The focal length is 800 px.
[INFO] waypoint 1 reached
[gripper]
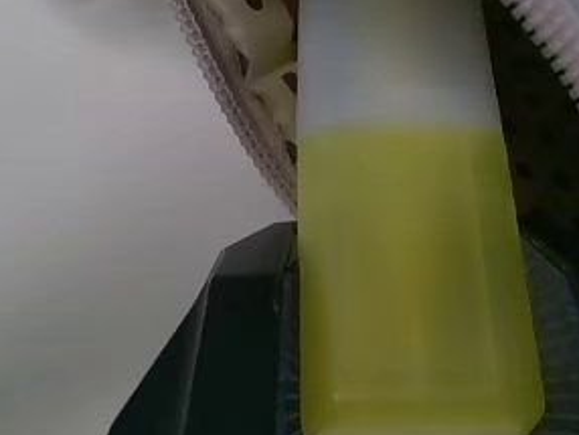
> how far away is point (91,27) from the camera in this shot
About 16.3 cm
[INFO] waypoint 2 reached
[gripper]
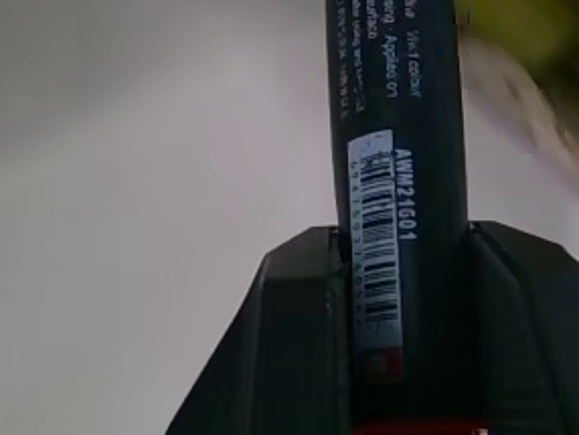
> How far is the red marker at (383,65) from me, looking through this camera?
About 9.8 cm
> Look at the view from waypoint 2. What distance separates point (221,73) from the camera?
About 19.4 cm
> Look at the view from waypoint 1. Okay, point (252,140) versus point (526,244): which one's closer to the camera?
Point (526,244)
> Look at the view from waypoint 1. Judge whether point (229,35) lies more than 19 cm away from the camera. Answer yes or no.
No
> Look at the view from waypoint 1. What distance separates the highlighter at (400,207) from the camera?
About 8.5 cm
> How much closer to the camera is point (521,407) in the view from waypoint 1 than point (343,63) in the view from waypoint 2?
2.4 cm
